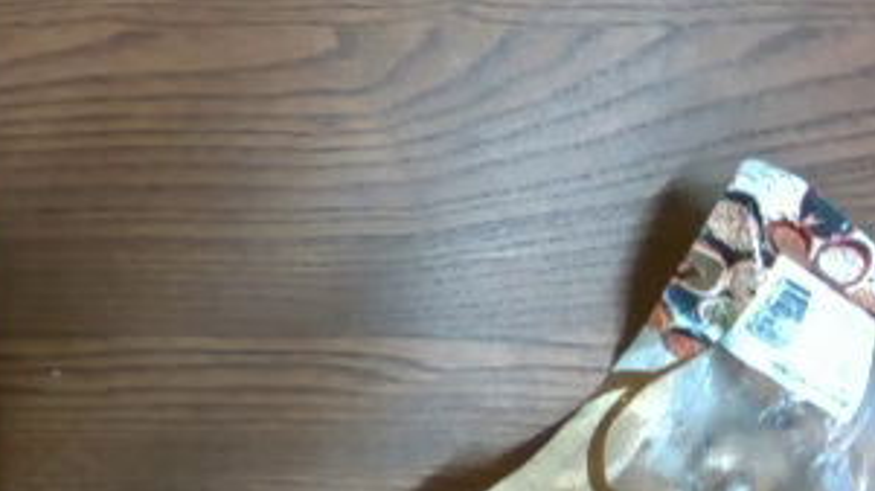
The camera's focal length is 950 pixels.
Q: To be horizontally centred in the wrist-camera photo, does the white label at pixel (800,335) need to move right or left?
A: left
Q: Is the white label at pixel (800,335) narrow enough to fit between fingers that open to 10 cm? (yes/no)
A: yes
